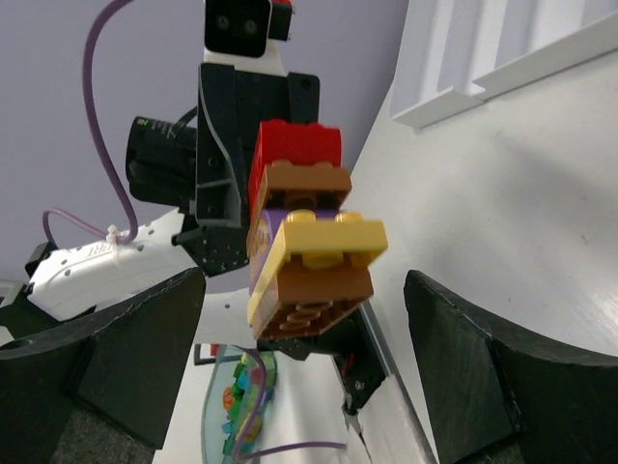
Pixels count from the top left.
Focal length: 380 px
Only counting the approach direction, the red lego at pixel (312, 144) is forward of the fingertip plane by 3.4 centimeters.
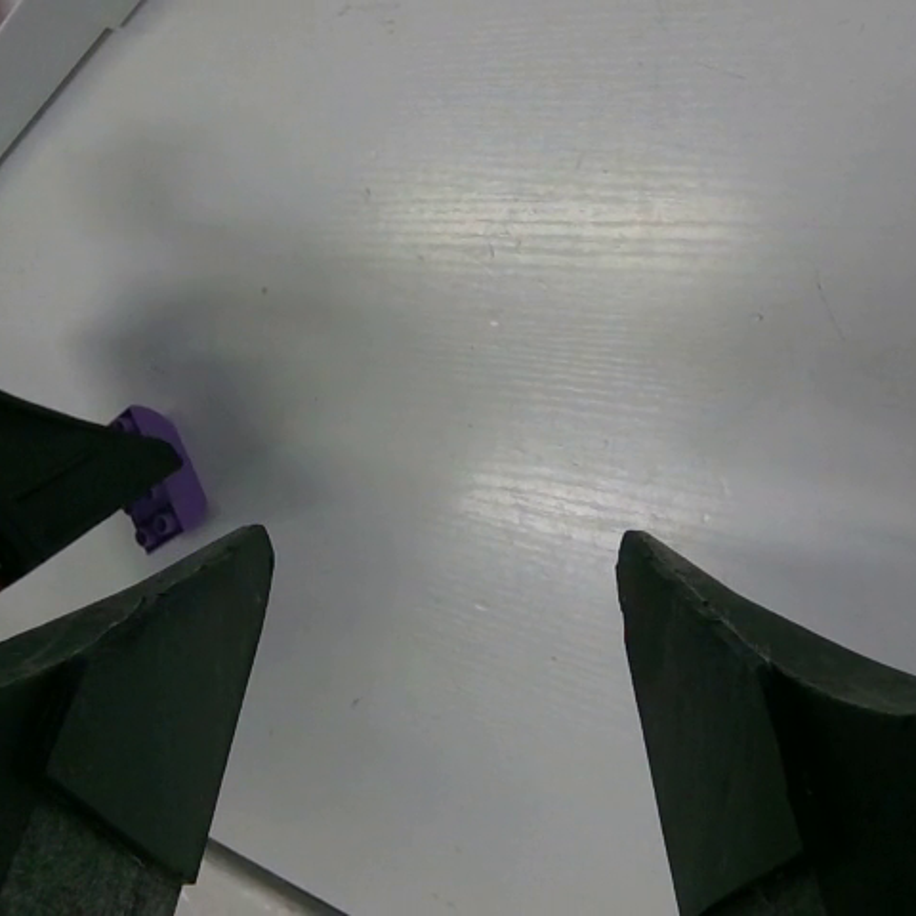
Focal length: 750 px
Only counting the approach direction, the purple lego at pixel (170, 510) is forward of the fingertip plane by 11.1 centimeters.
